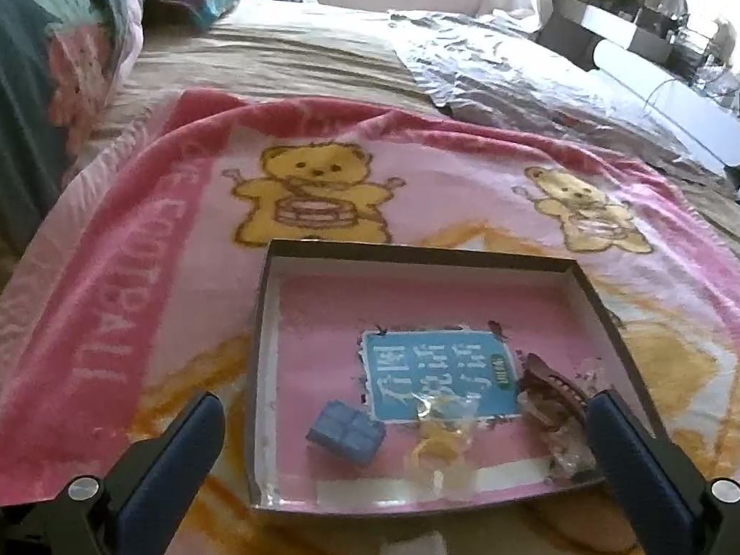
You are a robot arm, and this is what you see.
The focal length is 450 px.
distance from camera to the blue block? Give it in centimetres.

26.2

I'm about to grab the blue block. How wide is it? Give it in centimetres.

4.2

